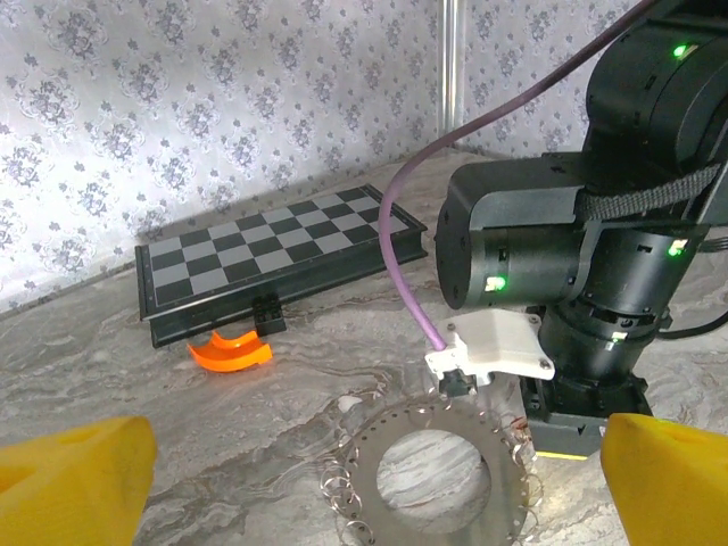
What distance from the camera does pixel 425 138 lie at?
1001 millimetres

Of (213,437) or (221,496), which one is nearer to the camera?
(221,496)

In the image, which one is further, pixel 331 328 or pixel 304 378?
pixel 331 328

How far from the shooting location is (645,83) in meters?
0.185

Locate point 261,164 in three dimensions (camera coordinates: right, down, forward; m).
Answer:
(-0.184, -0.186, 0.757)

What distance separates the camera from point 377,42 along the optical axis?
0.819 m

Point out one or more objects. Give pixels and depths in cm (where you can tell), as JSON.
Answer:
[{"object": "flat silver ring plate", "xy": [362, 469]}, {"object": "black-and-white chessboard", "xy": [273, 256], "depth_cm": 55.4}]

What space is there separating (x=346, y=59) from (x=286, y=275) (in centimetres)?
47.2

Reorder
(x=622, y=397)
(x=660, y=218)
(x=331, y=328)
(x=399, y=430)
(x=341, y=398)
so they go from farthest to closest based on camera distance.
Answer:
1. (x=331, y=328)
2. (x=341, y=398)
3. (x=399, y=430)
4. (x=622, y=397)
5. (x=660, y=218)

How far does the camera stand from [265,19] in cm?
67.3

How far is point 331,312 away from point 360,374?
4.17 inches

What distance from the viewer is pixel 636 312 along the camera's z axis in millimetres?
226

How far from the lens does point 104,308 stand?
56.3 cm

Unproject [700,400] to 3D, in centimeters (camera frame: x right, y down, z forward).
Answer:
(28.4, 10.9, 37.9)

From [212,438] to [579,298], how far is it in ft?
1.046

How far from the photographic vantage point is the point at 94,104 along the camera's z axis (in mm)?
572

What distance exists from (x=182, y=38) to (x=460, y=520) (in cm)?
66.4

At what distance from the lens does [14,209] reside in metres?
0.557
